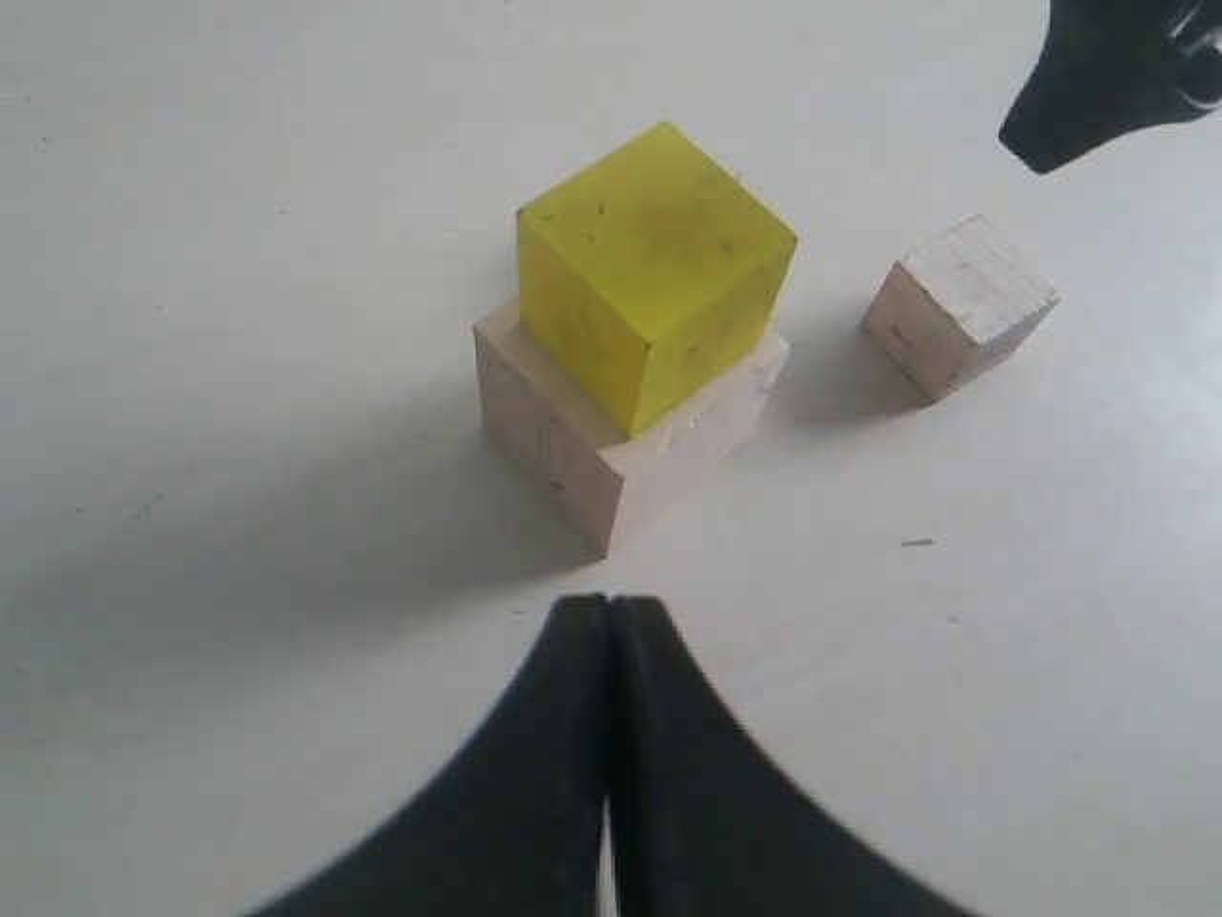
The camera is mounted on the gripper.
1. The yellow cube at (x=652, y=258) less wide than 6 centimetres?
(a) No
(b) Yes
a
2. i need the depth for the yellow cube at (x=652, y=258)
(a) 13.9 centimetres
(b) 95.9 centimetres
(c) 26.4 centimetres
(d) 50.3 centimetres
c
